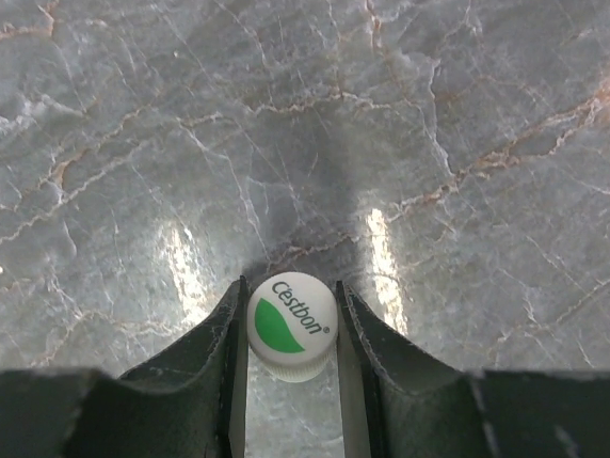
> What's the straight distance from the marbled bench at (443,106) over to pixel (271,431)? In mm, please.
About 136 mm
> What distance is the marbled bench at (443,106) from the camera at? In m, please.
About 0.143 m
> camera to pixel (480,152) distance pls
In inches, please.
About 5.7 in
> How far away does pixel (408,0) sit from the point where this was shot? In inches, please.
About 5.4 in
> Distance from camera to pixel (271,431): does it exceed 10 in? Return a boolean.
False
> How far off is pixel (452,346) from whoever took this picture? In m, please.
About 0.154 m
